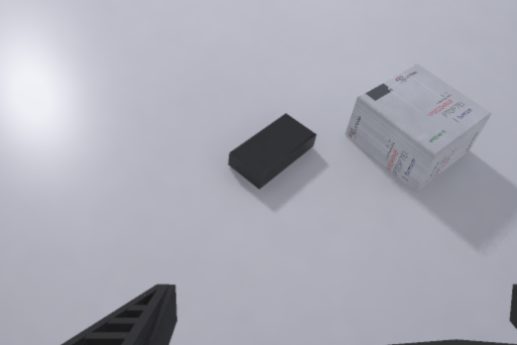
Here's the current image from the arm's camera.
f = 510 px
Q: In order to align with the block @ (271, 150), should the arm translate left or right?
A: left
Q: The box @ (415, 125) is to the right of the end effector, true? Reply YES or NO.
A: YES
Q: Work out how far the gripper fingertips are from the spot at (239, 68). [centimetres] No need to be exact. Number only.
A: 27
Q: What's the distance between the gripper's fingertips and the spot at (203, 141)? [centimetres] No need to be exact. Number only.
A: 20
Q: wrist view, fingers at the box @ (415, 125), up or down?
A: up
Q: my fingertips and the spot at (24, 263), less than 10 cm apart? Reply YES or NO.
A: NO
Q: What is the projected distance from the fingertips to the box @ (415, 125) along the approach direction? [centimetres] No need to be exact. Number only.
A: 18
